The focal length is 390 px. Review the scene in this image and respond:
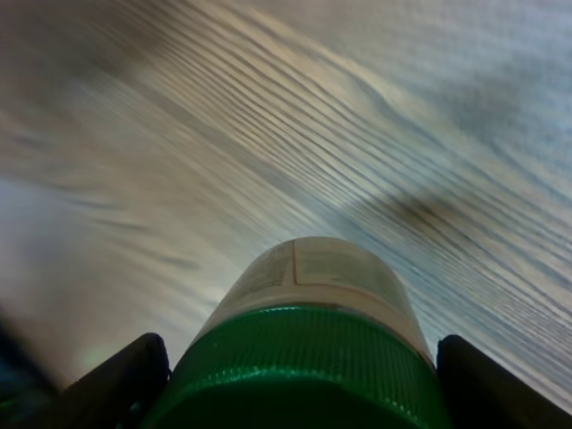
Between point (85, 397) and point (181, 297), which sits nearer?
point (85, 397)

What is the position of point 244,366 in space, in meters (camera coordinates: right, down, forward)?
(-0.007, 0.027, 0.068)

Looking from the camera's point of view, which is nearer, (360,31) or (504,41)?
(504,41)

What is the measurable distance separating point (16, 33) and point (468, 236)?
0.36 meters

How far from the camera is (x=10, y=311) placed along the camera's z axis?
0.39 metres

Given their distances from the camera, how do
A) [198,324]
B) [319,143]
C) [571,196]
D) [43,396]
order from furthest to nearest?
1. [43,396]
2. [198,324]
3. [319,143]
4. [571,196]

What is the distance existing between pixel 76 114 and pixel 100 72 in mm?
42

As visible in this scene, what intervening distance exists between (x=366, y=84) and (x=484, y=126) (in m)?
0.06

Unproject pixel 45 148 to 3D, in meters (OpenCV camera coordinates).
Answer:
(-0.196, -0.054, 0.323)

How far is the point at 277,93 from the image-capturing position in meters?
0.22

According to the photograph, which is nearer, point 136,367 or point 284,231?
point 136,367

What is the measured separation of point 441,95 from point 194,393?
16.9 centimetres

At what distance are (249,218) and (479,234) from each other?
13.1 cm

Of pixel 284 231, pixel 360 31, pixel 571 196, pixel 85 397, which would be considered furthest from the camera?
pixel 284 231

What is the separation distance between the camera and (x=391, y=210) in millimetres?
202

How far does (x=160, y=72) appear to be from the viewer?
25.5 centimetres

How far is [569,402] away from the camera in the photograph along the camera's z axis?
17.8 cm

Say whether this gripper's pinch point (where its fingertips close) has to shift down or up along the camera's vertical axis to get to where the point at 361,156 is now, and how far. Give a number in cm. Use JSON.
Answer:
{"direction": "up", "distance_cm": 6.5}

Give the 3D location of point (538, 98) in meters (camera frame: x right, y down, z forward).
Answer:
(0.111, -0.051, 0.163)

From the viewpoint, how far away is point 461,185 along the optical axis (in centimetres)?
18.4

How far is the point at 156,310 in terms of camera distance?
0.30m

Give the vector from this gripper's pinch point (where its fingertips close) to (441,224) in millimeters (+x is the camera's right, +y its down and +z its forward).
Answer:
(74, -29, 96)

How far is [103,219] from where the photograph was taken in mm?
306

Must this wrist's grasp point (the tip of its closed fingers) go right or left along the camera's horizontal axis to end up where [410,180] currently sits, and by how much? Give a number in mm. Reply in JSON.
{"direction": "right", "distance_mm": 59}

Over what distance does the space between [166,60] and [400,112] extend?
155mm

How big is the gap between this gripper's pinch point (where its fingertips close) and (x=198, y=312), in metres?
0.20

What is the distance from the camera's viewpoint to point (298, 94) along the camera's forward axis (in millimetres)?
214
